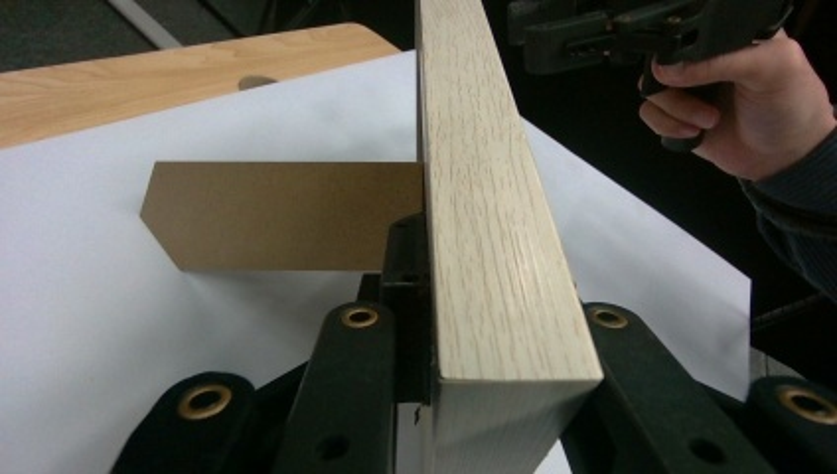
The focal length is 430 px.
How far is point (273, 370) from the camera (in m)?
0.226
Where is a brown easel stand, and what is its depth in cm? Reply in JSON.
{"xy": [281, 214], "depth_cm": 23.6}
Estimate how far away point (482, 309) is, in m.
0.067
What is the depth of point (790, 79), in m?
0.232
